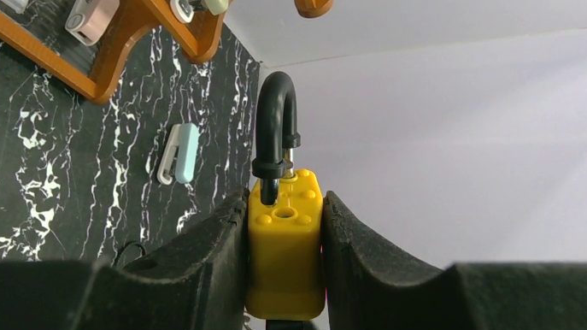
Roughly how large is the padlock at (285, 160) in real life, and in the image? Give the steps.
Actual size ≈ 7.9 cm
Edge pixels: (285, 73), (285, 320)
Apparent size = 320 - 73 = 247 px
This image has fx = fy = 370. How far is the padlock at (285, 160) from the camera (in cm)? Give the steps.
Depth = focal length × actual size / apparent size = 370 × 7.9 / 247 = 11.8 cm
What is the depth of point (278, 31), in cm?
85.3
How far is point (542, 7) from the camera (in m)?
0.72
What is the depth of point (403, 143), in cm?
82.1
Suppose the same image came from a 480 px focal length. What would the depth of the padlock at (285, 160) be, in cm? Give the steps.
Depth = focal length × actual size / apparent size = 480 × 7.9 / 247 = 15.4 cm
